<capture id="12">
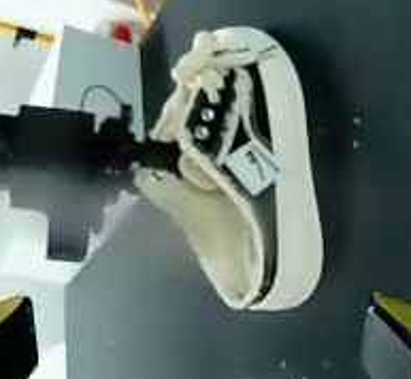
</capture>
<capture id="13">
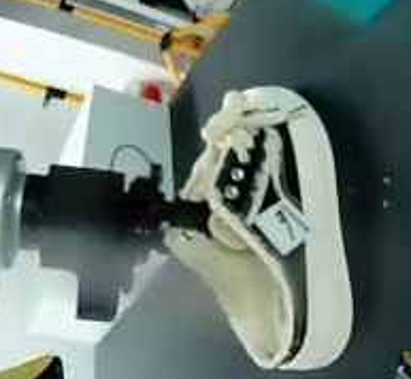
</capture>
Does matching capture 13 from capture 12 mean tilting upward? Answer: yes
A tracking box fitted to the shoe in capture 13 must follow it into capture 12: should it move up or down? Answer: up
